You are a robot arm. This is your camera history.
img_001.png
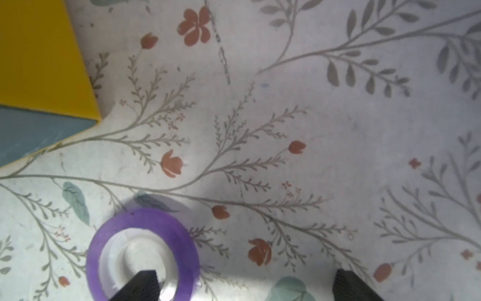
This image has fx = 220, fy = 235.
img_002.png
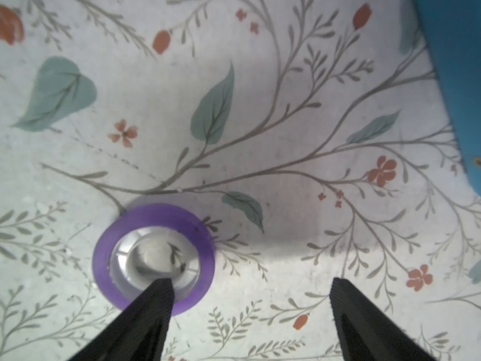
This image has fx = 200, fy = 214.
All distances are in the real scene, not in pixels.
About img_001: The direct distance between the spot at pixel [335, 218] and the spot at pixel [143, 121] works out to 0.10 m.
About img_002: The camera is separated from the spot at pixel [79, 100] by 0.08 m.
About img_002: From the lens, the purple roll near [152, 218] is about 0.10 m away.
